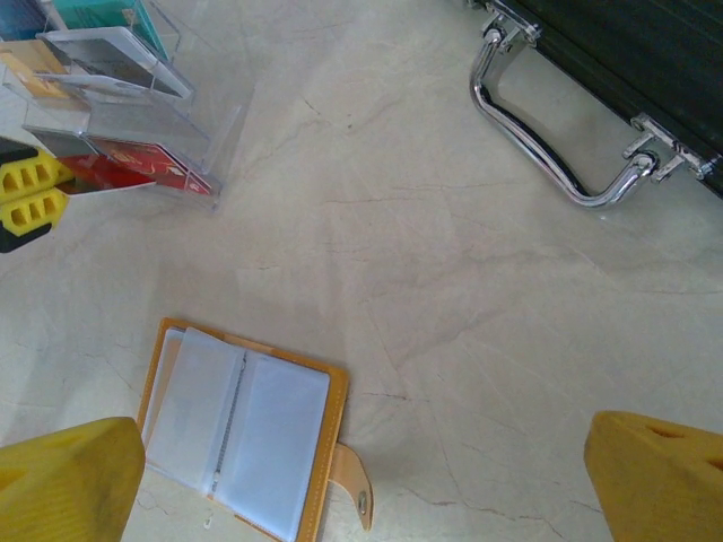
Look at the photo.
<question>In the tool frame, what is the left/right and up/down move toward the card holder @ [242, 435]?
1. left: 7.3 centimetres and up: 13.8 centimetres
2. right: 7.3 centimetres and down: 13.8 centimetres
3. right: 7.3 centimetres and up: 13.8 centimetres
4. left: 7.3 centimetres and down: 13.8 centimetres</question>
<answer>4. left: 7.3 centimetres and down: 13.8 centimetres</answer>
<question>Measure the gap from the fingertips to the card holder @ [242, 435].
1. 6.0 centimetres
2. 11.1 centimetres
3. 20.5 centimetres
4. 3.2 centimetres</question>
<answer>3. 20.5 centimetres</answer>
